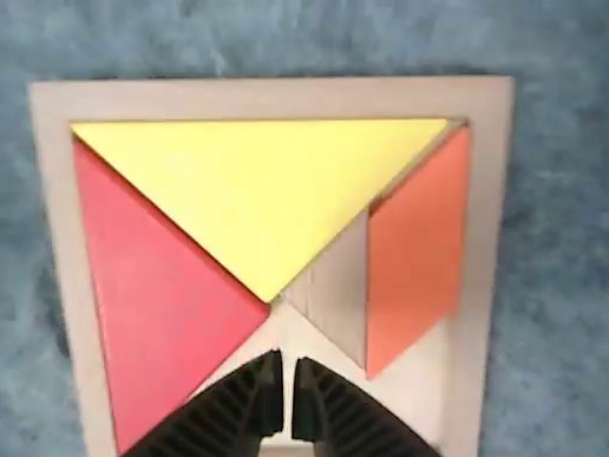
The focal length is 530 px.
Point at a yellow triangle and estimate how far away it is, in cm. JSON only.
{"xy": [263, 190], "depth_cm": 14.5}
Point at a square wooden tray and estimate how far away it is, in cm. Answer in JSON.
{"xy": [270, 97], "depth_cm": 14.1}
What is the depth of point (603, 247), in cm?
15.3
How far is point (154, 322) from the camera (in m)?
0.156
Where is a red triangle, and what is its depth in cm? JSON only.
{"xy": [157, 312], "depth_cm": 15.5}
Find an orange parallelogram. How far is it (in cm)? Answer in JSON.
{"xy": [417, 261], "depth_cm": 14.8}
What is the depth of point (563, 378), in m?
0.166
